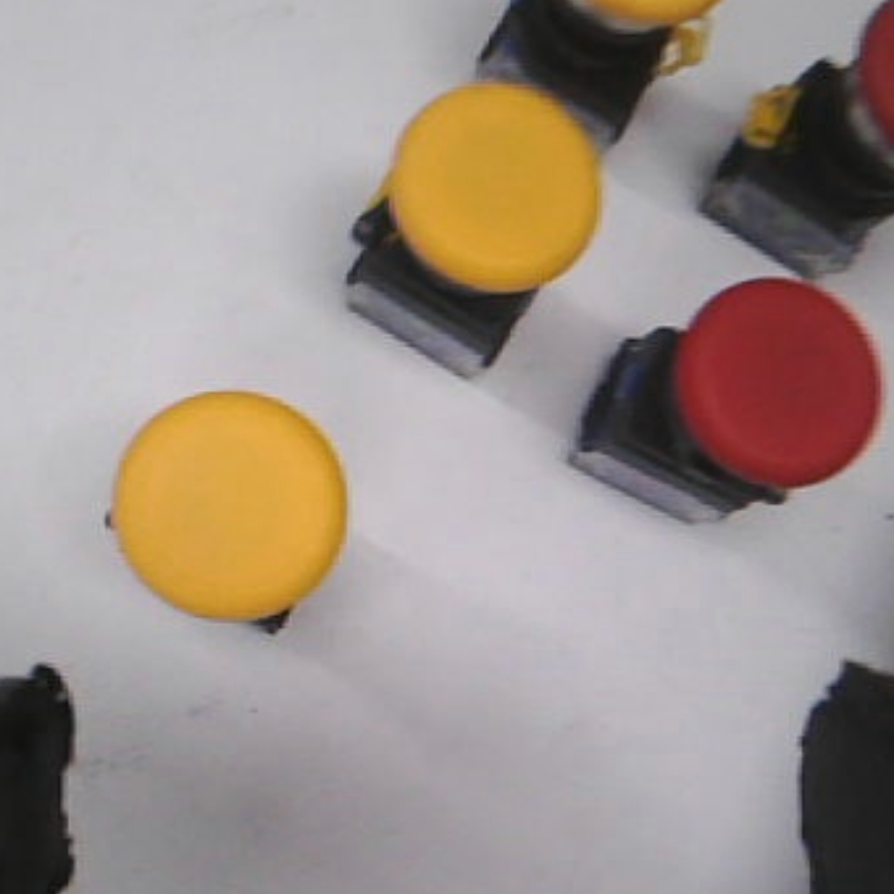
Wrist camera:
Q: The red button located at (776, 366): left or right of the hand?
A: Right, judging by the image.
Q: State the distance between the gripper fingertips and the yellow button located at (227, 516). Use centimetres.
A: 10.3 centimetres, roughly.
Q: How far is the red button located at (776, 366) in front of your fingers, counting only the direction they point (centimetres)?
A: That'd be 12.6 centimetres.
